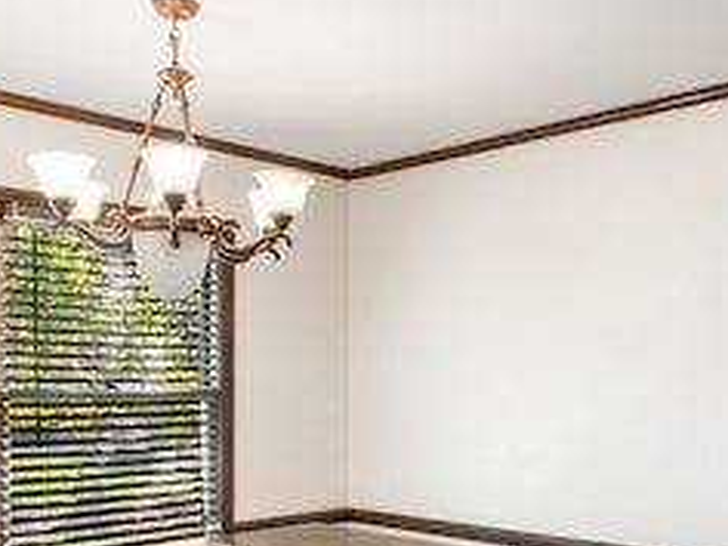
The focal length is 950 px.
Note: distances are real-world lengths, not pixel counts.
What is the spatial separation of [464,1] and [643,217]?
3.93 ft

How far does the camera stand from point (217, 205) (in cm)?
421

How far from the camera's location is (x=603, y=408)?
3.51m

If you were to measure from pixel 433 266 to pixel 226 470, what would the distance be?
127 cm

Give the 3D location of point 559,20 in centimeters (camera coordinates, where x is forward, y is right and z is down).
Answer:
(277, 57, -71)

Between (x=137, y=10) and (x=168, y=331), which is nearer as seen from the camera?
(x=137, y=10)

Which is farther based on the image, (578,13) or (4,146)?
(4,146)

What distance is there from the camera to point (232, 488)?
161 inches

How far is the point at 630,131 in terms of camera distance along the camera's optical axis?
3518 millimetres

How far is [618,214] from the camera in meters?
3.52

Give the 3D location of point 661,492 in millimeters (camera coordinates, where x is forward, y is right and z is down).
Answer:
(3279, 1082, 794)

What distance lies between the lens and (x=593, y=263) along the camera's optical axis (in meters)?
3.59

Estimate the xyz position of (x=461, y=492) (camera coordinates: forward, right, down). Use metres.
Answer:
(4.04, 0.43, 0.96)

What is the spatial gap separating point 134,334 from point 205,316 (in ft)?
1.16

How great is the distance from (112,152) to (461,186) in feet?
4.69

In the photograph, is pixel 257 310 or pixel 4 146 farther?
pixel 257 310

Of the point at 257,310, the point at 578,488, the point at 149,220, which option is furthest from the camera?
the point at 257,310

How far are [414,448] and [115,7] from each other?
2319 mm

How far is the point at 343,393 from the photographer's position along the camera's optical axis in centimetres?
461

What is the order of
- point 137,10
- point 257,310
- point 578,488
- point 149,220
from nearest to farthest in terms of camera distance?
point 149,220
point 137,10
point 578,488
point 257,310

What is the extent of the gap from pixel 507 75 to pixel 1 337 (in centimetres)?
200

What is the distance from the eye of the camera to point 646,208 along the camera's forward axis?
11.3 feet

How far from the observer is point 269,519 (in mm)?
4211
